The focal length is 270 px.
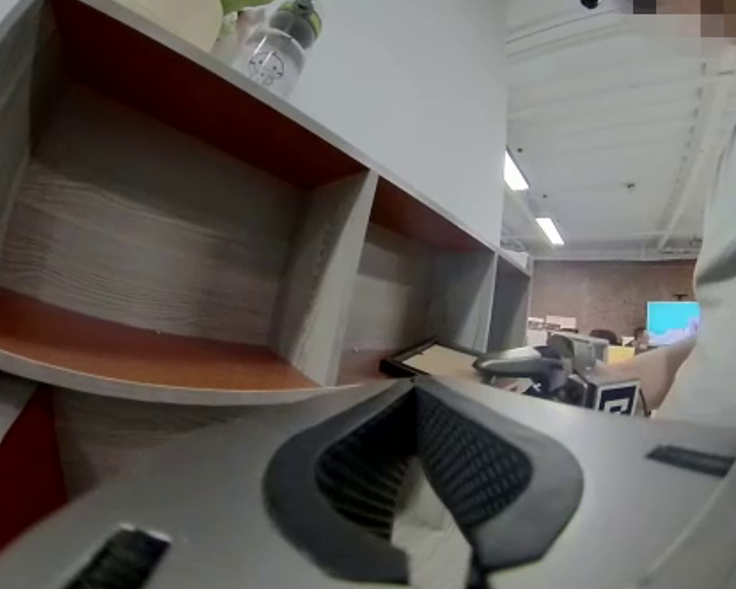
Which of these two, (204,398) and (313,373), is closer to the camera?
(204,398)

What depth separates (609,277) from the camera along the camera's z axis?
3.691 metres

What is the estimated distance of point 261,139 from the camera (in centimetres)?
21.4

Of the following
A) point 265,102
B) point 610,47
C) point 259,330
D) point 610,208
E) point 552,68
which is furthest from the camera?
point 610,208

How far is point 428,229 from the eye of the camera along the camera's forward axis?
1.289 feet

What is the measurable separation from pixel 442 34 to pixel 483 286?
65.7 cm

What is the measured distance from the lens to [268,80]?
19.0cm

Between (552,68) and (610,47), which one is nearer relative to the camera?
(610,47)

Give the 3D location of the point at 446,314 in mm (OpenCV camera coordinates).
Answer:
(149, 42, 504)

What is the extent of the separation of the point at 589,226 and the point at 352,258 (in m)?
4.698

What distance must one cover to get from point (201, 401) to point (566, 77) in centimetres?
237.9

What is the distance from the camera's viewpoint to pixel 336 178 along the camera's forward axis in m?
0.268

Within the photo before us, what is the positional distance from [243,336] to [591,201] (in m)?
3.975

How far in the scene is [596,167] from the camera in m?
1.989

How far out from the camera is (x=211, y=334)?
0.910ft

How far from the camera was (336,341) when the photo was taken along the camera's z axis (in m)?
0.235

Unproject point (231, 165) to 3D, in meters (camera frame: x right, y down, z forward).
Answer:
(-0.155, -0.137, 0.261)

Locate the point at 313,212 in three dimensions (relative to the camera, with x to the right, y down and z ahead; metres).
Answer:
(-0.065, -0.094, 0.297)

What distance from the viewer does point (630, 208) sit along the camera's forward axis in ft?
7.979

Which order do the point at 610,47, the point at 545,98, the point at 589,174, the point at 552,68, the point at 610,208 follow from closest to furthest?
the point at 610,47, the point at 552,68, the point at 545,98, the point at 589,174, the point at 610,208

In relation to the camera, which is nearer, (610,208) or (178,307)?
(178,307)

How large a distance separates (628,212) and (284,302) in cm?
434.9

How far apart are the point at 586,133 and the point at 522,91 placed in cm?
78.4
